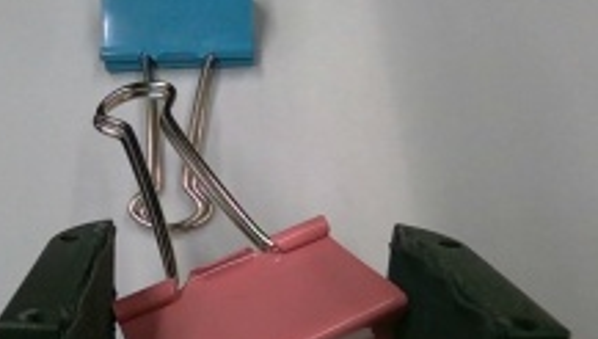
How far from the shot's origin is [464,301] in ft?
0.236

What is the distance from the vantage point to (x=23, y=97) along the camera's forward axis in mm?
157

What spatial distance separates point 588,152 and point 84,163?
0.125 metres

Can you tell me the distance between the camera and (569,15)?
0.620ft

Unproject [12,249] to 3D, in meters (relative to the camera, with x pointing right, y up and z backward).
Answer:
(-0.068, -0.019, -0.132)

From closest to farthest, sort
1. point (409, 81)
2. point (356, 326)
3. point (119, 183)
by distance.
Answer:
point (356, 326) < point (119, 183) < point (409, 81)

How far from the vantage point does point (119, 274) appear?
0.132 m

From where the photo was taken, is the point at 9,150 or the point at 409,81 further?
the point at 409,81

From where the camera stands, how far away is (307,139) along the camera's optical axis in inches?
6.20

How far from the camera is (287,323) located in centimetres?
7.7

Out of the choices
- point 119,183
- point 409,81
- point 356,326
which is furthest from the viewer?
point 409,81

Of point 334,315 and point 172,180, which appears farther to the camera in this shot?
point 172,180

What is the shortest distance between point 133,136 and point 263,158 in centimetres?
4.9

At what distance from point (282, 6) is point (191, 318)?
0.407ft

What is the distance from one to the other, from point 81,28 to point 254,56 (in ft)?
0.171

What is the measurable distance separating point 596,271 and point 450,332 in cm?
8.6

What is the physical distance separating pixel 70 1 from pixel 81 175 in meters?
0.064

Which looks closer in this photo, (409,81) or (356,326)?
(356,326)

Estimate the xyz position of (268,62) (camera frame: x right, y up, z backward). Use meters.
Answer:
(-0.009, 0.030, -0.170)

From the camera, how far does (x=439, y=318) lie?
0.075 metres

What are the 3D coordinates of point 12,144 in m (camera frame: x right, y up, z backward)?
(-0.075, 0.007, -0.148)

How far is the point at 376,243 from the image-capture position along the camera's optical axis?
14.3cm

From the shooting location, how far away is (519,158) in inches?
6.30
